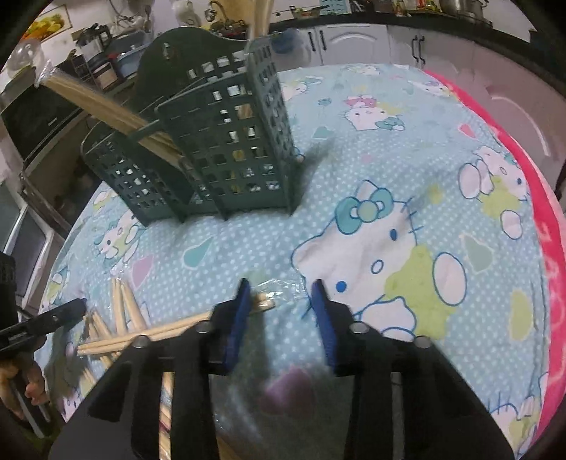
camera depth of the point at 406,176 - 14.9 cm
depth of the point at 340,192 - 15.7 cm
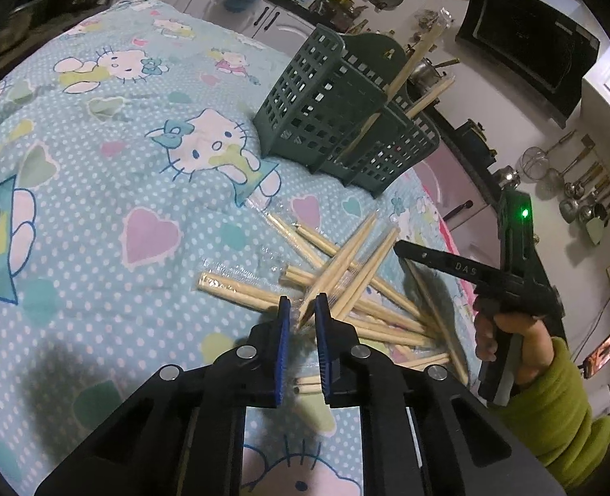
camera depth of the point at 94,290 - 7.6 cm
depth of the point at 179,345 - 9.1 cm
